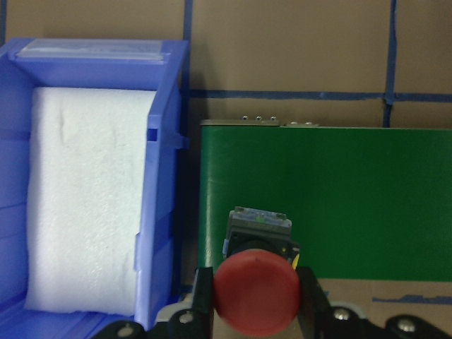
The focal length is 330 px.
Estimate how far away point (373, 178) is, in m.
0.320
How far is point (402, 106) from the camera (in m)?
0.387
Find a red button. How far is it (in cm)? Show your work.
Position in the image: (256, 284)
Endpoints: (215, 293), (299, 293)
Size in the image = 299 - 215 = 84 px
Actual size ≈ 3.6 cm
Depth = focal length × actual size / size in the image = 330 × 3.6 / 84 = 14.1 cm
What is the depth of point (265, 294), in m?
0.137
